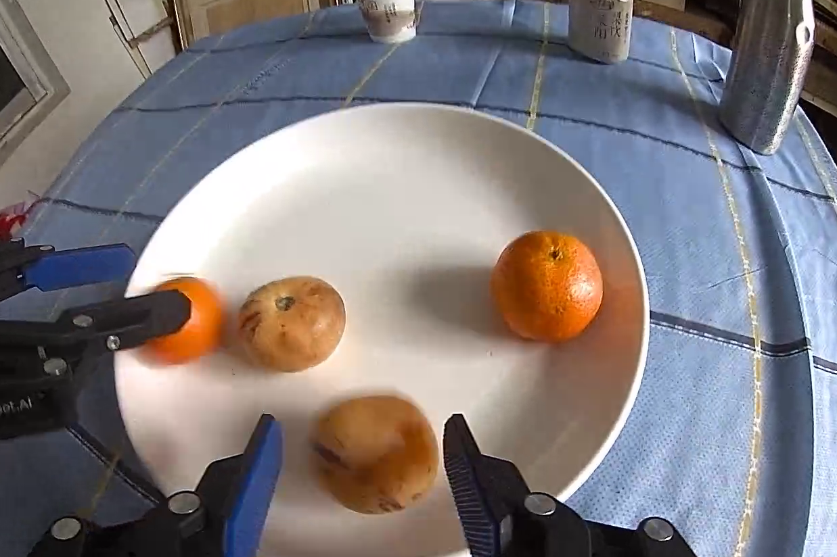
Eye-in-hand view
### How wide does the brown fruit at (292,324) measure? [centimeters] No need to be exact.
About 5 centimeters

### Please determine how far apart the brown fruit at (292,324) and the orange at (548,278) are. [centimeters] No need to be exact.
About 10 centimeters

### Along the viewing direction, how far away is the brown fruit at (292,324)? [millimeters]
About 166 millimeters

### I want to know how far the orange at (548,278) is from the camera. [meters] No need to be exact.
About 0.15 meters

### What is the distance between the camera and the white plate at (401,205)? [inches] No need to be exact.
About 9 inches

